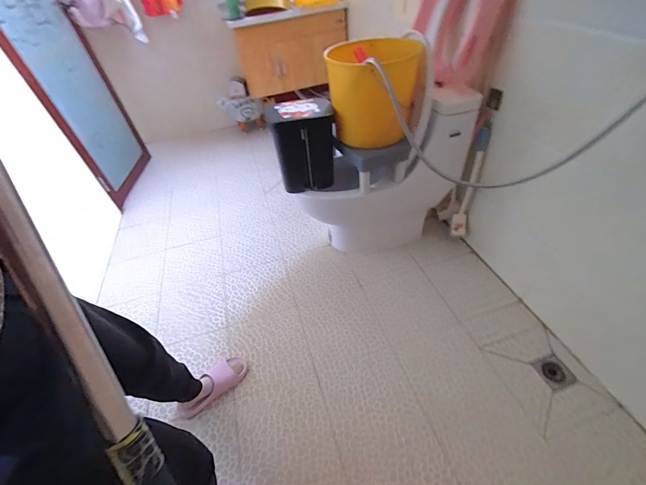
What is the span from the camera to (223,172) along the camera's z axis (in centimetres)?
225.2

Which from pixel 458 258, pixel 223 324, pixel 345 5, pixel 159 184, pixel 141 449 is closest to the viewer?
pixel 141 449

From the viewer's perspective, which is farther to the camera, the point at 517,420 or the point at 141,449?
the point at 517,420

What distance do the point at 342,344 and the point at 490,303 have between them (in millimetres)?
652

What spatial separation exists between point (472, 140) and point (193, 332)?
1389mm

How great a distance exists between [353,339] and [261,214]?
3.230ft

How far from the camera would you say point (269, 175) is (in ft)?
6.94

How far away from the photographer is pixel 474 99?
1.06 m

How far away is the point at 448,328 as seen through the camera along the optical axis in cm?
119.9

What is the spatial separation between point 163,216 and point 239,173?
0.62 metres

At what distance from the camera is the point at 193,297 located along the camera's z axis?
1.41m

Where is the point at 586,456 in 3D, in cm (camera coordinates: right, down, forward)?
(77.4, 62.8, 87.3)

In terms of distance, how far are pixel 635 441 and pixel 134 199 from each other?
2698 mm

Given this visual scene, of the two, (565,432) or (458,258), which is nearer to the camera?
(565,432)

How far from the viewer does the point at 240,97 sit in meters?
2.43

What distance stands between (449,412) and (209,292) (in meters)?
1.11

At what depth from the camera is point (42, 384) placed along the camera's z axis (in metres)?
0.40

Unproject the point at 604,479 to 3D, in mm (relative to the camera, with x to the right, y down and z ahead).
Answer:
(790, 663, 831)

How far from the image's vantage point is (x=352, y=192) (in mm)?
1185

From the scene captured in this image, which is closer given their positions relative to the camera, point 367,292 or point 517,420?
point 517,420

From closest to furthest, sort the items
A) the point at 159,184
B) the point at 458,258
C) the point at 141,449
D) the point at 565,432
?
1. the point at 141,449
2. the point at 565,432
3. the point at 458,258
4. the point at 159,184

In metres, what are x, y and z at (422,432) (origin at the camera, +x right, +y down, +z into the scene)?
(0.316, 0.605, 0.946)

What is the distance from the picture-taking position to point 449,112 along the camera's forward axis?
1073 millimetres
